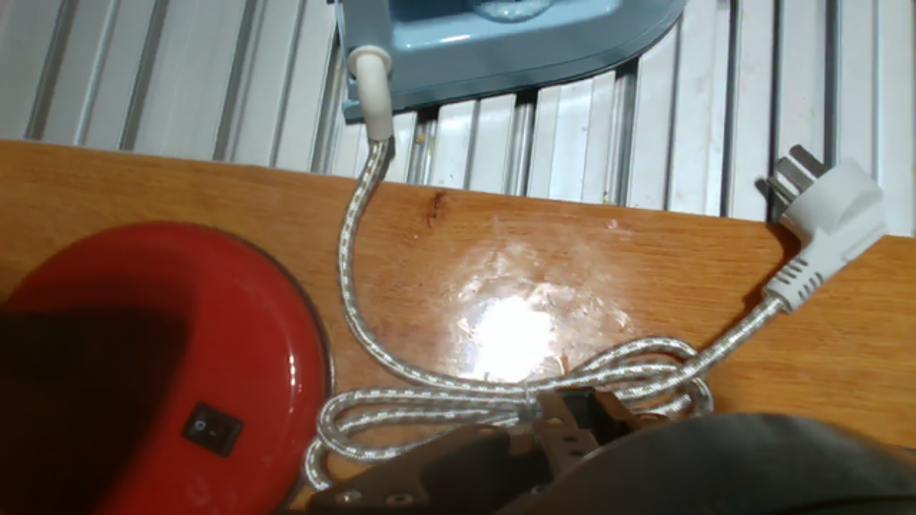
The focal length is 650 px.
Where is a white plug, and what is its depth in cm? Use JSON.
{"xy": [835, 198], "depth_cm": 25.5}
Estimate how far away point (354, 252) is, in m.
0.287
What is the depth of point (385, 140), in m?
0.276
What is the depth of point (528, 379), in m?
0.273
